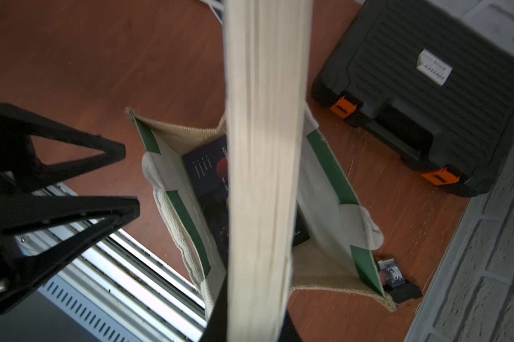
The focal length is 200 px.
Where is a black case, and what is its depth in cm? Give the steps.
Location: (422, 93)
Endpoints: (392, 149), (471, 28)
Size in the image = √((471 - 392)² + (149 - 28)²) = 145 px
True size ≈ 27.7 cm
Distance = focal length × true size / size in the image = 200 × 27.7 / 145 = 38.2 cm
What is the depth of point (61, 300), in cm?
37.6
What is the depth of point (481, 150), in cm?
35.3
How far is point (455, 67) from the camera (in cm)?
38.2
